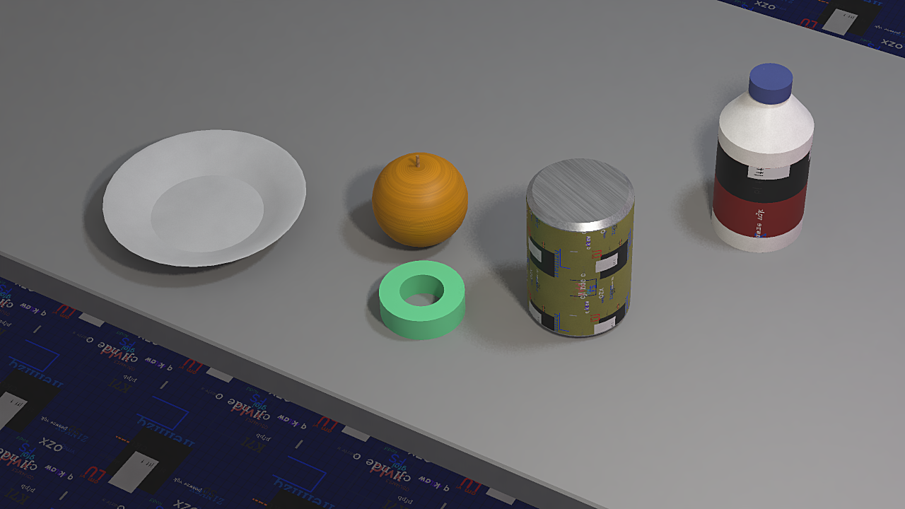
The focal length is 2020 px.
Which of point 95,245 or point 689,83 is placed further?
point 689,83

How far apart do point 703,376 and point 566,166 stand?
174mm

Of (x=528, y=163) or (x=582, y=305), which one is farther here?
(x=528, y=163)

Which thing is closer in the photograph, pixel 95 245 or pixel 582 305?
pixel 582 305

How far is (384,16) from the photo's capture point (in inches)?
67.12

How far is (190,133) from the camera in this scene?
1.569 meters

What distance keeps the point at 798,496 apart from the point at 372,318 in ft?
1.087

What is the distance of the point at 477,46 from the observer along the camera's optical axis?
1672 mm

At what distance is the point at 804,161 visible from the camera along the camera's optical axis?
144.0 centimetres

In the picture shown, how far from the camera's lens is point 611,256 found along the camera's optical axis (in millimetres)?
1378

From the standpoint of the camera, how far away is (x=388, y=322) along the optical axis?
4.711ft

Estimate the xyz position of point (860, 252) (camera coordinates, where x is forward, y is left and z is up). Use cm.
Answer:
(148.2, -30.0, 0.2)

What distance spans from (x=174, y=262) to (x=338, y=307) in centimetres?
12.4

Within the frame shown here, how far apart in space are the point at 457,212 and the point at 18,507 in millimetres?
1071

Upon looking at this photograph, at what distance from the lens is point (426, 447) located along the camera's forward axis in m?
1.379

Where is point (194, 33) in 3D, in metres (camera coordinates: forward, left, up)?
(1.696, 0.217, 0.186)

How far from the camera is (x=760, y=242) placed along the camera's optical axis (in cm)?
147.8

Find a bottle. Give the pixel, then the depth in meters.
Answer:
(762, 164), 1.426 meters
